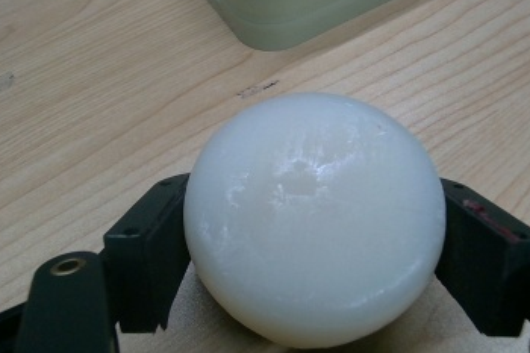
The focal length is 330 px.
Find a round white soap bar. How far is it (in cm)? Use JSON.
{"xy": [315, 209], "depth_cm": 6.5}
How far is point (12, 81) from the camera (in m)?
0.15
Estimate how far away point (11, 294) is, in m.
0.11
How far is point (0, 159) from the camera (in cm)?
13.3
